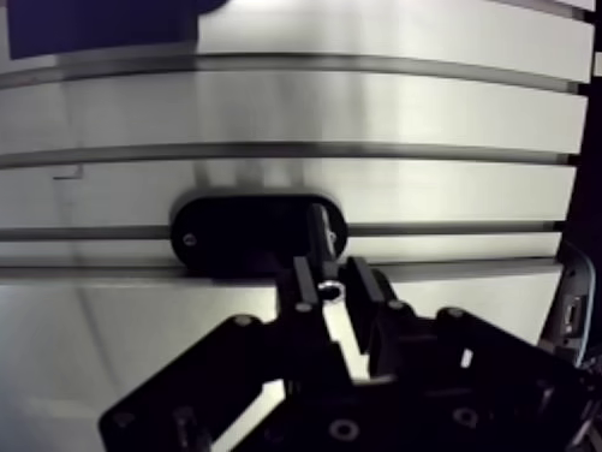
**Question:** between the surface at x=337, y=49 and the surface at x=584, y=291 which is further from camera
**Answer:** The surface at x=584, y=291, by depth.

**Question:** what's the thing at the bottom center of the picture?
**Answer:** It's the robot's black gripper, with its jaws pointing up into the frame.

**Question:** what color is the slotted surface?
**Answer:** The slotted surface is silvery grey.

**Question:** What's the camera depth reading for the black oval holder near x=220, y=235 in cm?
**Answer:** It's about 26.1 cm away.

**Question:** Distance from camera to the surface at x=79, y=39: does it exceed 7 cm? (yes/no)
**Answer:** Yes.

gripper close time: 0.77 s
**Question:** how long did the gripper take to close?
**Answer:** The gripper took 0.77 s to close.

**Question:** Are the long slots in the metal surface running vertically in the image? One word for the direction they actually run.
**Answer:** Horizontally

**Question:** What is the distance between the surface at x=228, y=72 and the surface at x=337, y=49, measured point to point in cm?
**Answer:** Roughly 6.0 cm in a straight line.

